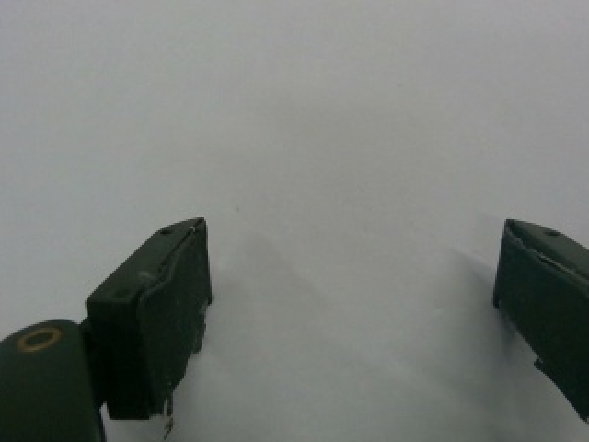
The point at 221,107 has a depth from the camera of 141 mm.
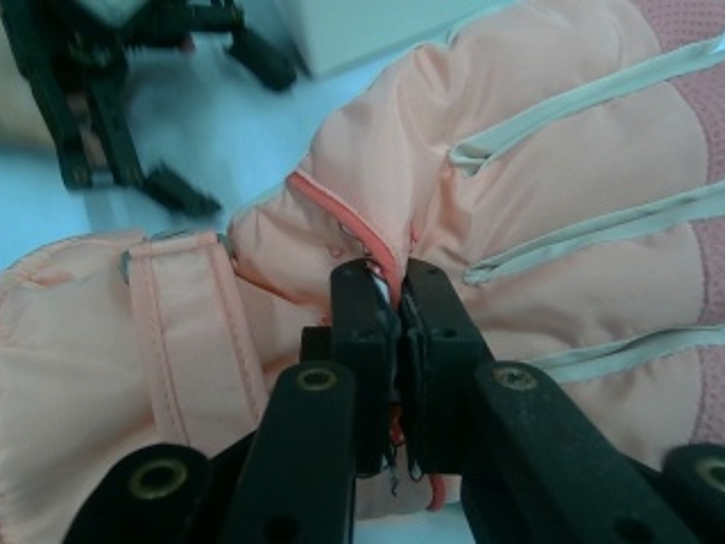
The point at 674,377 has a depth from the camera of 128 mm.
